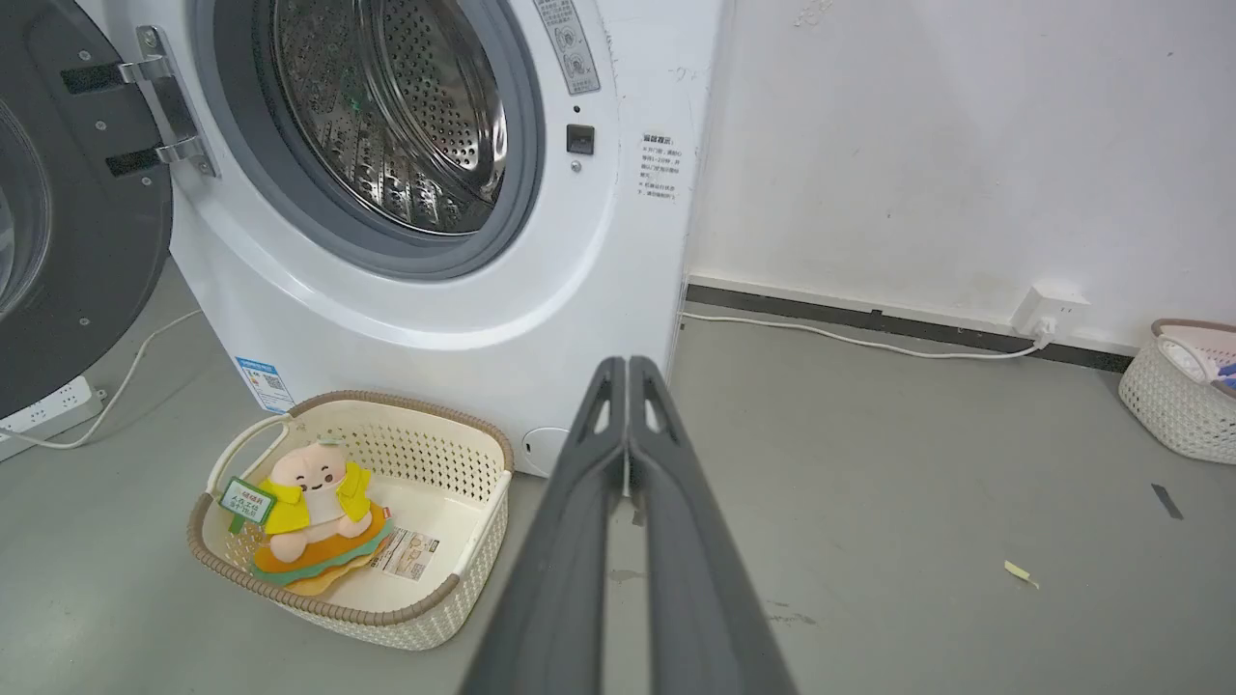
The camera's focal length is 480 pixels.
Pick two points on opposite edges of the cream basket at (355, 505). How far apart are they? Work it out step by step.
Physical size: about 25.7 cm
Opposite edges: (310, 620), (398, 398)
Apparent size = sqrt((398 - 310)^2 + (620 - 398)^2) = 239 px
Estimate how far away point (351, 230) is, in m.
0.521
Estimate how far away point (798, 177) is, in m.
0.840
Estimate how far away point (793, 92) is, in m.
0.764
